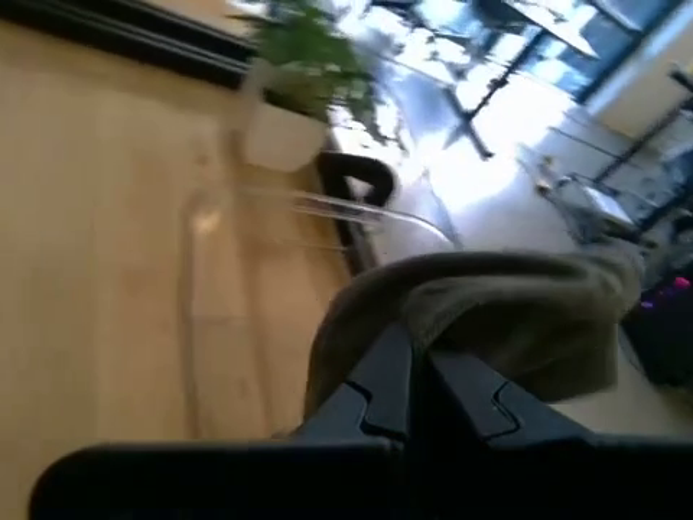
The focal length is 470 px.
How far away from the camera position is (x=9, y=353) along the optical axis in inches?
9.57

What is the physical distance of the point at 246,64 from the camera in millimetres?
505

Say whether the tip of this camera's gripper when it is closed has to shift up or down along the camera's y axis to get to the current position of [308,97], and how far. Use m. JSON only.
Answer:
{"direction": "up", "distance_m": 0.148}

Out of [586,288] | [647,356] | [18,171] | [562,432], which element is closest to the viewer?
[562,432]

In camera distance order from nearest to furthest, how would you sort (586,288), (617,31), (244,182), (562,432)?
1. (562,432)
2. (586,288)
3. (244,182)
4. (617,31)

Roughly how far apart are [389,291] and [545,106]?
4.442m

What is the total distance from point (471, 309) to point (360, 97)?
0.312m

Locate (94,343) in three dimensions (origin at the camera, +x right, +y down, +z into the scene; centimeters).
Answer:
(-13.9, 4.6, 26.6)

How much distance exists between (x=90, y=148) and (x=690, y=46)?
4736 millimetres

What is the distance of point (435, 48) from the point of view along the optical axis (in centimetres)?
319.1

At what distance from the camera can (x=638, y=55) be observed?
3.800 meters

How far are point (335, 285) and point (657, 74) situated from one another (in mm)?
4615

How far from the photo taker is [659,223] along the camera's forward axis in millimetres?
3148

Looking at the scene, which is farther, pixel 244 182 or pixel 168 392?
pixel 244 182

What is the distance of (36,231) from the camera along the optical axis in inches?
11.45

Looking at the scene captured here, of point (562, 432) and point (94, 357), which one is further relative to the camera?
point (94, 357)

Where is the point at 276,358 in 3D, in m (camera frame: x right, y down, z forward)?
(-0.046, 0.066, 0.316)

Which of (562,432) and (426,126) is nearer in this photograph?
(562,432)

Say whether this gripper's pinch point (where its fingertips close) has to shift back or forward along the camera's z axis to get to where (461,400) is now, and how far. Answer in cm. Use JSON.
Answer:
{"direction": "back", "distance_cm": 4.0}

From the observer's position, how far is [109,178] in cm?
34.2

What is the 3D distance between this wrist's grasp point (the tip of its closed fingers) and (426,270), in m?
0.022

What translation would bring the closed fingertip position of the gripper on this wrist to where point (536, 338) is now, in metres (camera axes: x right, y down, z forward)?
(0.032, 0.001, 0.009)

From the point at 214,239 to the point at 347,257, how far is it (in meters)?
0.116

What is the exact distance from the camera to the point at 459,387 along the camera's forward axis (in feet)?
0.238

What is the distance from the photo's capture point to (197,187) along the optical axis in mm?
380

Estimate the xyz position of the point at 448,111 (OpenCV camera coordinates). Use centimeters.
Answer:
(69.9, -100.9, 317.2)

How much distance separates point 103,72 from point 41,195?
0.157m
